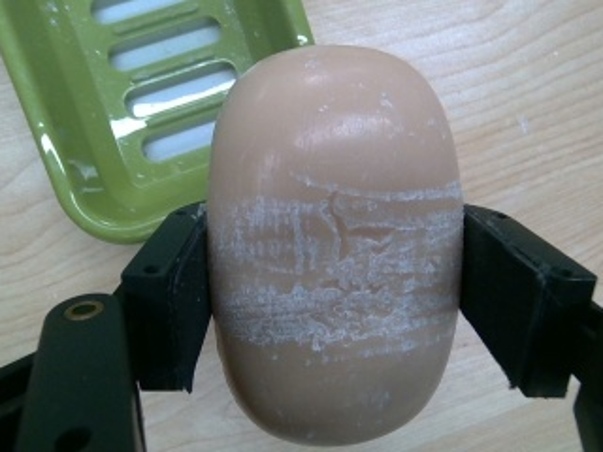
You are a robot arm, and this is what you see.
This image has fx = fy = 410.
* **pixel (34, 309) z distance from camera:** 16 cm
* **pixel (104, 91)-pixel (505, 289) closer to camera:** pixel (505, 289)
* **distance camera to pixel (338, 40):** 17 cm
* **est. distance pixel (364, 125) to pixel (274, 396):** 5 cm
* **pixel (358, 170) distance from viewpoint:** 7 cm
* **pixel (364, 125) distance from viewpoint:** 7 cm
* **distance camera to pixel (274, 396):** 8 cm
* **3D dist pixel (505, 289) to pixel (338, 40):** 13 cm
